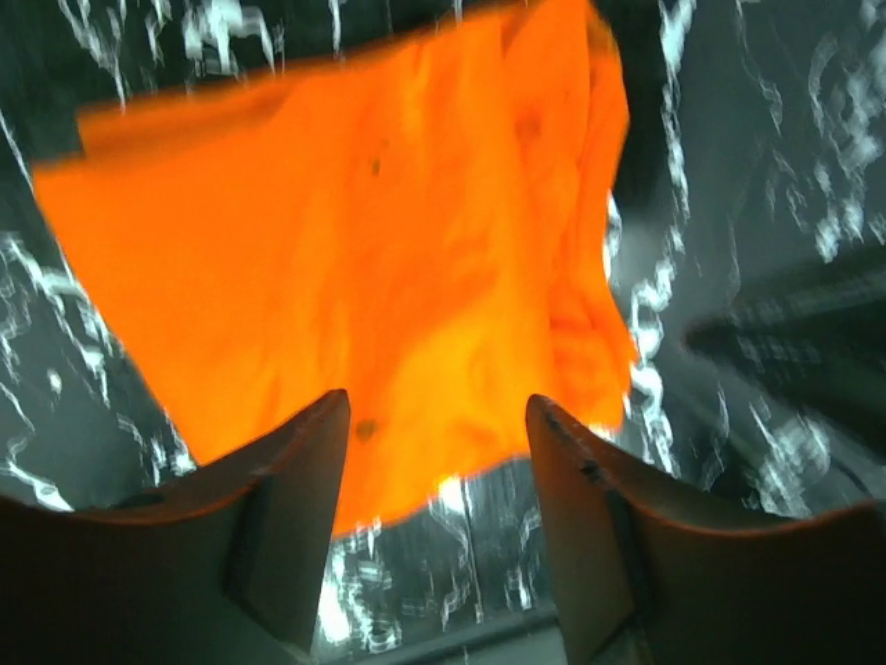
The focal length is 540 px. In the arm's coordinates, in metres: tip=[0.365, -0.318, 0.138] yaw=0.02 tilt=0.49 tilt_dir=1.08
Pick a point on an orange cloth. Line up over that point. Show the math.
Orange cloth: pixel (377, 222)
Where the gripper would land: (386, 292)
Error right in the picture ~ -0.002 m
Error up in the picture ~ 0.029 m
Picture right, in the arm's axes = (cos(yaw), sin(yaw)) = (cos(0.02), sin(0.02)) = (1.000, 0.020)
Picture up, in the arm's axes = (-sin(yaw), cos(yaw)) = (-0.020, 1.000)
Move = error right * picture right + error up * picture up = -0.002 * (1.000, 0.020) + 0.029 * (-0.020, 1.000) = (-0.003, 0.029) m
New position = tip + move = (0.365, -0.318) + (-0.003, 0.029) = (0.362, -0.289) m
Length of the move = sqrt((-0.003)**2 + 0.029**2) = 0.029 m
Lined up before the move (within 0.02 m)? 0.029 >= 0.02, so no
